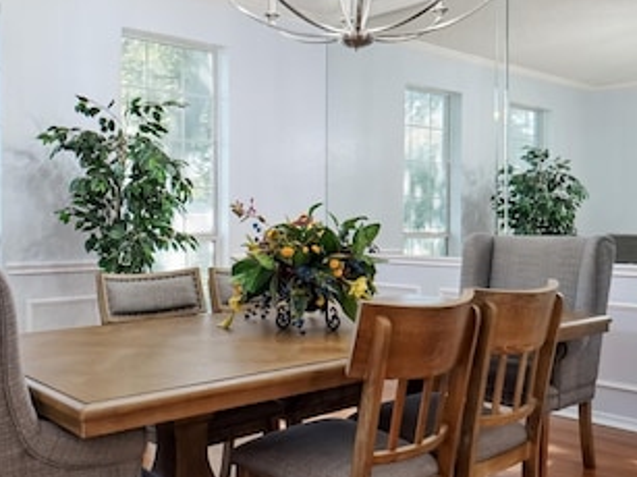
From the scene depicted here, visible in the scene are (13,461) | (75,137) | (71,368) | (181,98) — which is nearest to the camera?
(13,461)

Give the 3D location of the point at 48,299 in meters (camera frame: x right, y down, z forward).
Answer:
(-1.60, 0.36, 3.95)

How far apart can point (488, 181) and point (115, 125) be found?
246 centimetres

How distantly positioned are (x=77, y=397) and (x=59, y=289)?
2720 millimetres

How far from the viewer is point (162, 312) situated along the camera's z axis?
290 centimetres

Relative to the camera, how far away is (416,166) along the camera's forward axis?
5493 mm

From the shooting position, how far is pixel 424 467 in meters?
2.01

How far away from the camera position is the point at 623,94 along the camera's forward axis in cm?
439

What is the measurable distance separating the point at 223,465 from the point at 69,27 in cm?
272

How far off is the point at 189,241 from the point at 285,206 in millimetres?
1260

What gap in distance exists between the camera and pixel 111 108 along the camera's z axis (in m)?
4.23

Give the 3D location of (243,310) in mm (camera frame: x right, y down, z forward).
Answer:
(-279, 260, 2533)

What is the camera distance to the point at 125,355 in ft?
6.48

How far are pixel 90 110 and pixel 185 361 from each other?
94.9 inches

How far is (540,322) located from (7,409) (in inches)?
60.2

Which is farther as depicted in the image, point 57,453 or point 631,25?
point 631,25

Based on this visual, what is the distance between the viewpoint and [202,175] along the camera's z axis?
4.93m

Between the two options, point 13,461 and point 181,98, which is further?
point 181,98

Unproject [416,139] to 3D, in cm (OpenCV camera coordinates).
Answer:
(70, -75, 548)

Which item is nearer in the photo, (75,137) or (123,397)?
(123,397)

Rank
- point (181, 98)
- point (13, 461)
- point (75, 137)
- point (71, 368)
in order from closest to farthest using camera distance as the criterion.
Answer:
point (13, 461)
point (71, 368)
point (75, 137)
point (181, 98)

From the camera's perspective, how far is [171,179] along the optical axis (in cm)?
417

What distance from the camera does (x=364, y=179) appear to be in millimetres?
5554
